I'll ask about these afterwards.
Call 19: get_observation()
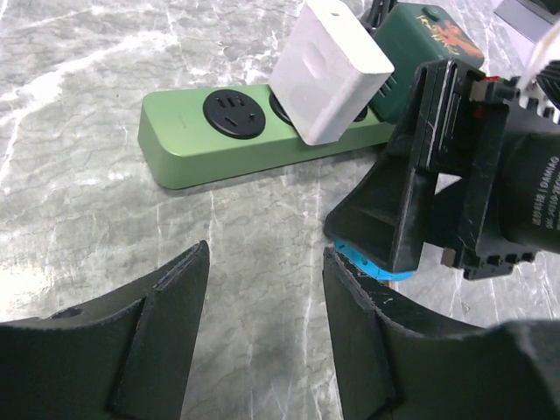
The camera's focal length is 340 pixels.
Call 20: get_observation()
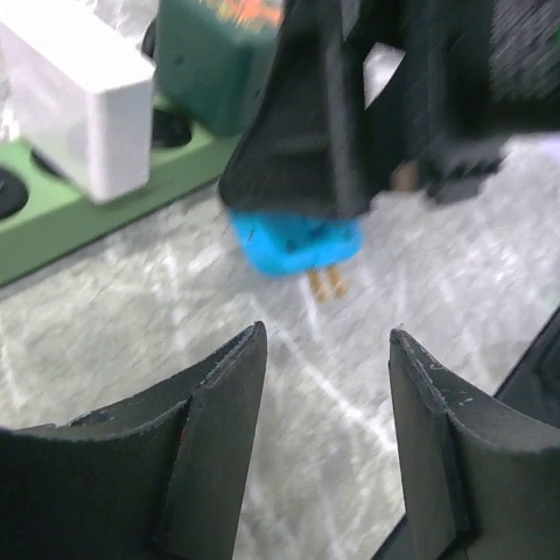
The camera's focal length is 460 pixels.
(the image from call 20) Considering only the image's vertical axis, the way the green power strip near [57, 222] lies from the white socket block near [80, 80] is down.
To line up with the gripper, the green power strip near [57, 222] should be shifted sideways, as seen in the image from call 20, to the right.
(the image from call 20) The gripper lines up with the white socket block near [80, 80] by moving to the left.
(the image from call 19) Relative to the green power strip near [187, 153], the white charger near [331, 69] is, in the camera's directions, 3 inches right, 2 inches up and 0 inches forward.
